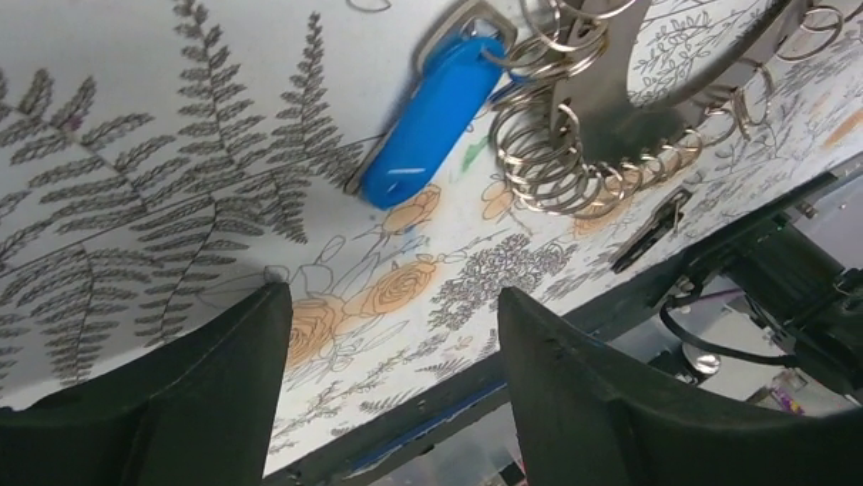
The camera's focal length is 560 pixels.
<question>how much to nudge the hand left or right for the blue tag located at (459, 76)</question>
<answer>Roughly 1.5 cm to the right.</answer>
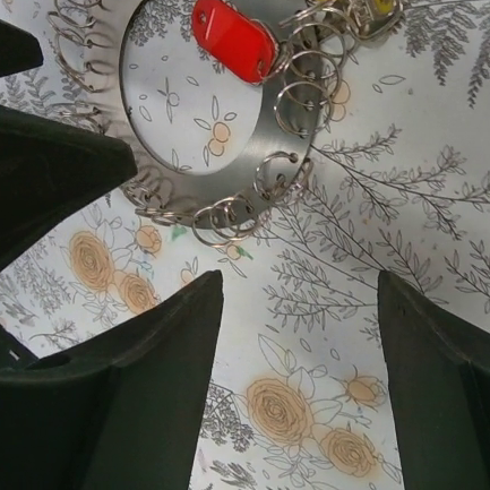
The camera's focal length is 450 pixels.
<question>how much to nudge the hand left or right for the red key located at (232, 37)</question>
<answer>Roughly 2.8 cm to the left.</answer>
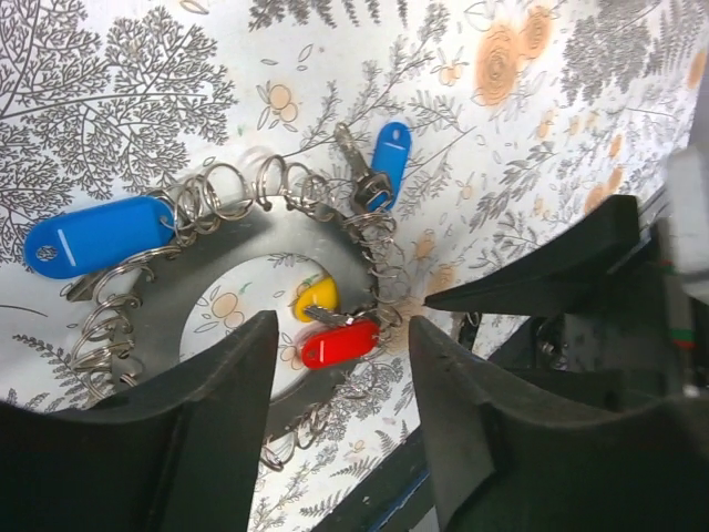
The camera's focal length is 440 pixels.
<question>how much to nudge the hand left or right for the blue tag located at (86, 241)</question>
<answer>Roughly 8.9 cm to the left.</answer>
